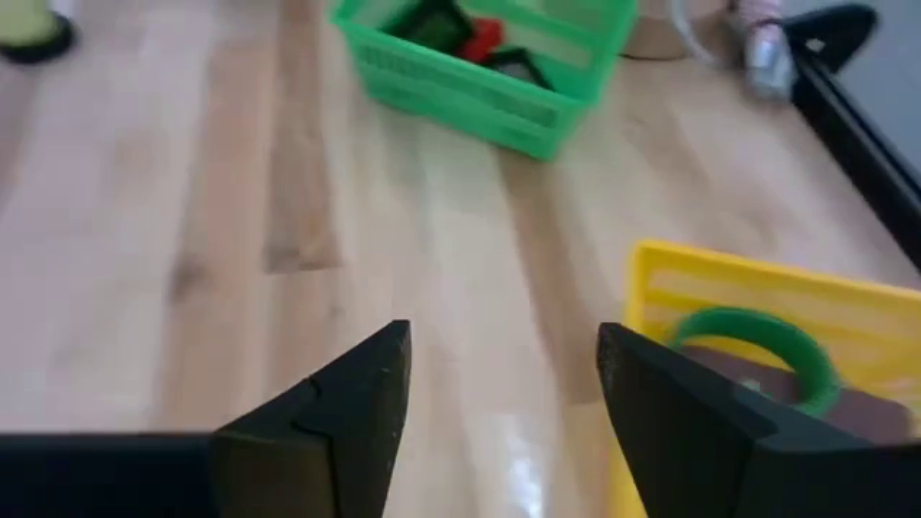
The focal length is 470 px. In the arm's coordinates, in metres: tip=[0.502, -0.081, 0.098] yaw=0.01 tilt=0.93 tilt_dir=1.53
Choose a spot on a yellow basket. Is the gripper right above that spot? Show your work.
Yellow basket: pixel (858, 315)
Where the gripper would land: (466, 442)
Offset right in the picture ~ 0.164 m
Offset up in the picture ~ 0.046 m
Picture right, in the arm's axes = (cos(yaw), sin(yaw)) = (cos(0.01), sin(0.01)) = (1.000, 0.010)
Picture up, in the arm's axes = (-sin(yaw), cos(yaw)) = (-0.010, 1.000)
Move = offset right * picture right + offset up * picture up = 0.164 * (1.000, 0.010) + 0.046 * (-0.010, 1.000) = (0.164, 0.048) m
Goal = tip + move = (0.502, -0.081) + (0.164, 0.048) = (0.666, -0.033) m
Length of the move = sqrt(0.164**2 + 0.048**2) = 0.171 m
Lined up (within 0.02 m)? 0.171 >= 0.02, so no
